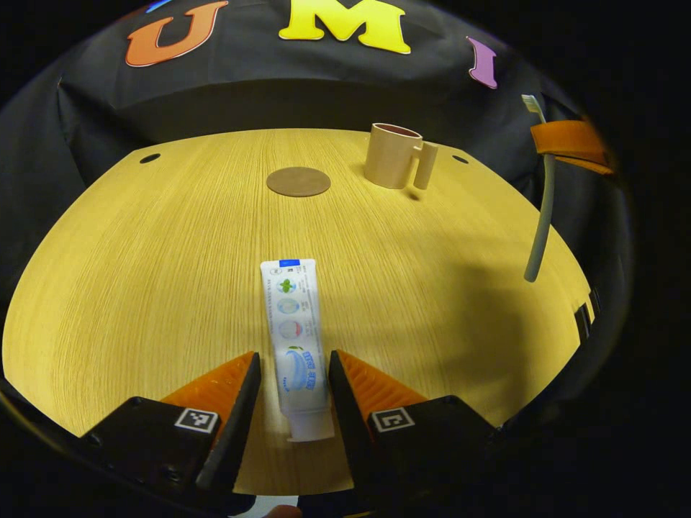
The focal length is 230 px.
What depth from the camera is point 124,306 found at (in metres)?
0.129

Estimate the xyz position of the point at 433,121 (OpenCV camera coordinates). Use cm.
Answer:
(29.3, -46.1, 54.5)

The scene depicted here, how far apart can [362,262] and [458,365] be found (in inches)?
5.44

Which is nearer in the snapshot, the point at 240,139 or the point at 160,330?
the point at 160,330

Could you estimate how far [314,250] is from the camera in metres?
0.215

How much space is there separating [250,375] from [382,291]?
0.131 m

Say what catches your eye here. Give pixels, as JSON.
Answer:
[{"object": "toothpaste tube", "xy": [296, 338]}]

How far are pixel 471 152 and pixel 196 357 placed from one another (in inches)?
36.72

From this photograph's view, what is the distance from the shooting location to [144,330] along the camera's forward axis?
0.123 m

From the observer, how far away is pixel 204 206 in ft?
0.773

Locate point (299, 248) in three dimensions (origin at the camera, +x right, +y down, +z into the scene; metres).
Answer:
(-0.043, -0.011, 0.214)

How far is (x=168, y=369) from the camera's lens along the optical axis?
111 mm

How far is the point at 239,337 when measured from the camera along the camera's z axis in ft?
0.475

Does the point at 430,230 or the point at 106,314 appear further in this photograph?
the point at 430,230

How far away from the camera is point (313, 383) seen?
11.9 centimetres

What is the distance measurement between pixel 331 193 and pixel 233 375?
0.259 metres

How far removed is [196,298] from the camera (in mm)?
157
